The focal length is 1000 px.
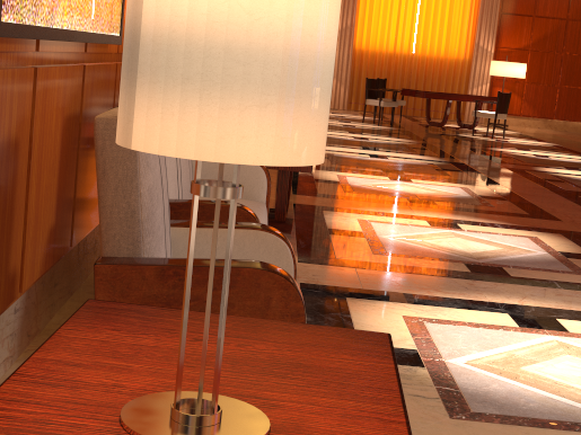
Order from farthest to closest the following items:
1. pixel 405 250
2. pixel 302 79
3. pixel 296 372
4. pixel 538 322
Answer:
pixel 405 250 → pixel 538 322 → pixel 296 372 → pixel 302 79

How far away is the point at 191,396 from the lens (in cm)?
177

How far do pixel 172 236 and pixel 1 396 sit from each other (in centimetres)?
153

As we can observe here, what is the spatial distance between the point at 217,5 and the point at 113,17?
2909 mm

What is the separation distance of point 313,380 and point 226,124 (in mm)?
709

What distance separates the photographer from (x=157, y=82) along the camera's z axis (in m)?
1.45

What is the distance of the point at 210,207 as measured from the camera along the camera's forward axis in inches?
144

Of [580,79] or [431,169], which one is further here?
[580,79]

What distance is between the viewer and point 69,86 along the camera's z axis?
3701 millimetres

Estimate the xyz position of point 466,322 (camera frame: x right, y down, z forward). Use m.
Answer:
(0.82, 0.49, 4.73)

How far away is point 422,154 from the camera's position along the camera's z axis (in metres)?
13.7

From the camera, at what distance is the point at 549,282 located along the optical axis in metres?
5.89

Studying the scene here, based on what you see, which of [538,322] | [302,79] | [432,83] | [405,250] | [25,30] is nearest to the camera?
[302,79]

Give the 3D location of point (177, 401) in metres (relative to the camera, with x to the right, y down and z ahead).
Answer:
(-0.19, 0.30, 1.65)

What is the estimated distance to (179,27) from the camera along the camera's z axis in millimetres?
1418

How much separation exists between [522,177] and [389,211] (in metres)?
4.36

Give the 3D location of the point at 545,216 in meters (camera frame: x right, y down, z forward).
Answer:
(2.19, -0.01, 8.68)

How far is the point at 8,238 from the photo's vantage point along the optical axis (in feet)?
9.99

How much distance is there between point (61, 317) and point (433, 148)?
11.4 m

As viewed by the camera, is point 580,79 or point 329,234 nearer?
point 329,234

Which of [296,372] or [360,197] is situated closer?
[296,372]

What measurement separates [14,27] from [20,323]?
1287 mm

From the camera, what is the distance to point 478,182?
1094cm
